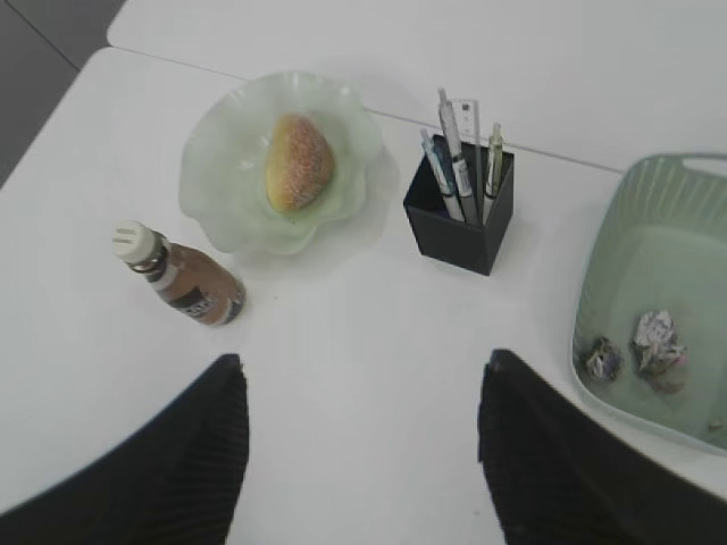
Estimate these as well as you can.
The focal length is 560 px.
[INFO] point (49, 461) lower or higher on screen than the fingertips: lower
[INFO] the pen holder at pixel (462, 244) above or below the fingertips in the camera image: above
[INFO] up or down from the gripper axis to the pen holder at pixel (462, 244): down
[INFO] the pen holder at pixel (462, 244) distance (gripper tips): 37 cm
